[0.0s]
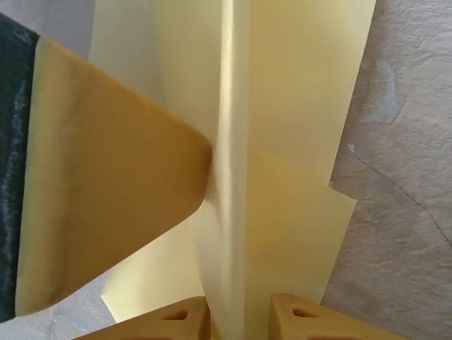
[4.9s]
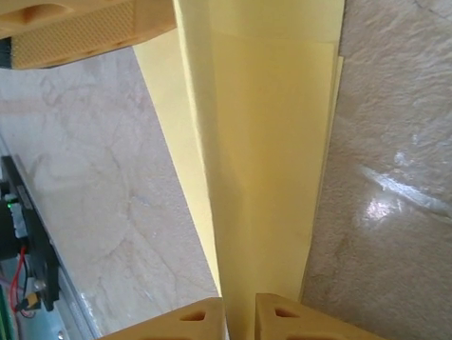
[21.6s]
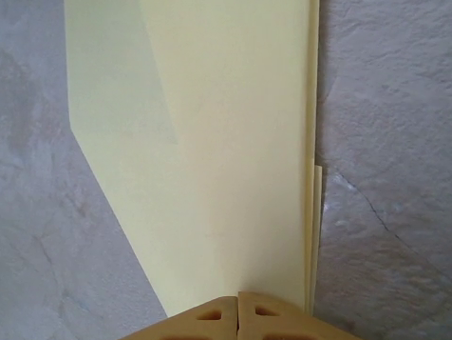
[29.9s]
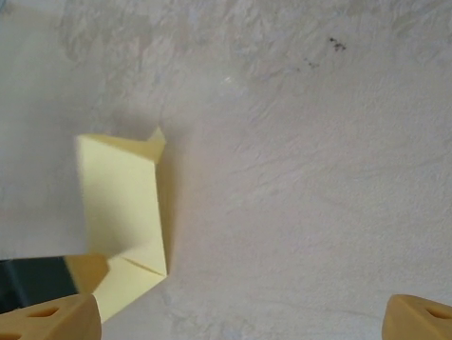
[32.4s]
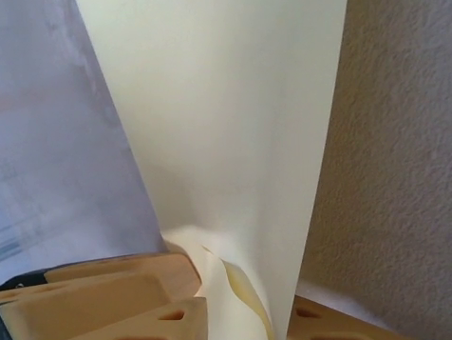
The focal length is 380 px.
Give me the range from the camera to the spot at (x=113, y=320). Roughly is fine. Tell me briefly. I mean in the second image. Approximately 228 mm.
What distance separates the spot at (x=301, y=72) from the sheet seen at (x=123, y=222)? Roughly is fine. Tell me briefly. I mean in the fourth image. Around 188 mm, point to point.
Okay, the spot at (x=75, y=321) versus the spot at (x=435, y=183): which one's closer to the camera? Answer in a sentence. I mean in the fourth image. The spot at (x=75, y=321) is closer.
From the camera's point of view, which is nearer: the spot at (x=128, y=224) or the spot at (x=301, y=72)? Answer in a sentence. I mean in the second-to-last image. The spot at (x=301, y=72) is nearer.
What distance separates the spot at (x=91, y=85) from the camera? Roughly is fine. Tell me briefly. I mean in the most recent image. 158 mm, roughly.
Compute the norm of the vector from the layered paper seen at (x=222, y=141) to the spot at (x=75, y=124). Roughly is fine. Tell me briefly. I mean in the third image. Around 71 mm, point to point.
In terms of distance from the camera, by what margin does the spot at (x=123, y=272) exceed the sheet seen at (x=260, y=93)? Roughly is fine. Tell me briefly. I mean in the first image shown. Estimated 33 mm.
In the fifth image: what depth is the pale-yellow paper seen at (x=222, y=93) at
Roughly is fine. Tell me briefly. Roughly 96 mm from the viewpoint.
